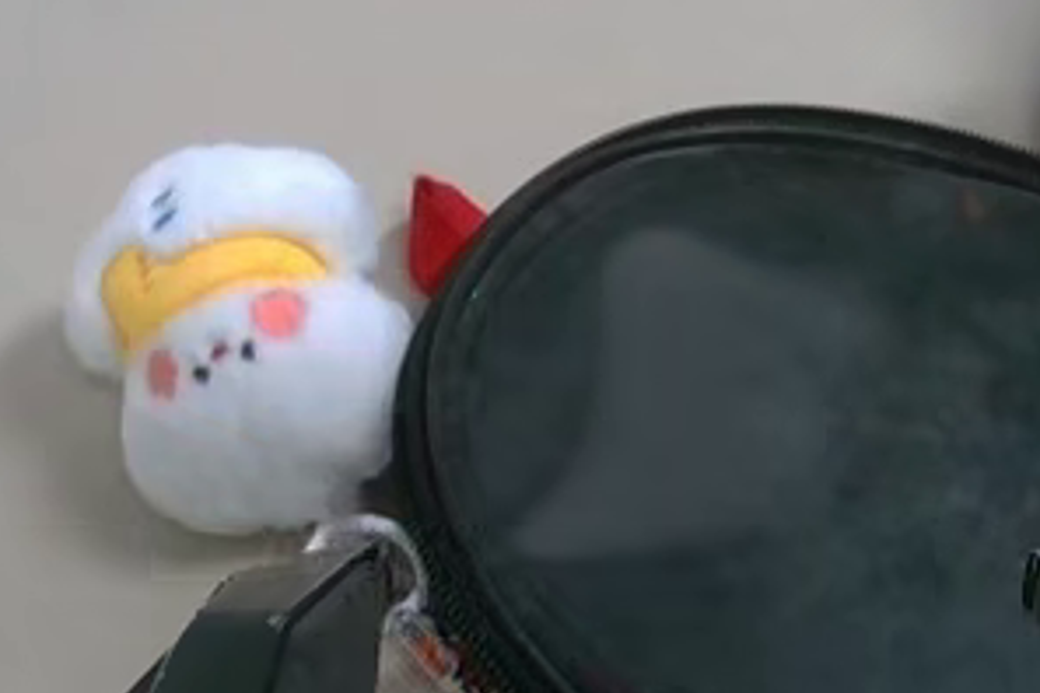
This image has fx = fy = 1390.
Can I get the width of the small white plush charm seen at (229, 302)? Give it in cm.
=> Approximately 4.1 cm.
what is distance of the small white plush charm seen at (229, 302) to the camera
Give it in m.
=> Approximately 0.196 m.
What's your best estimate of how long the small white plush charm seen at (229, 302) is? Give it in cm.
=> Approximately 6.2 cm.
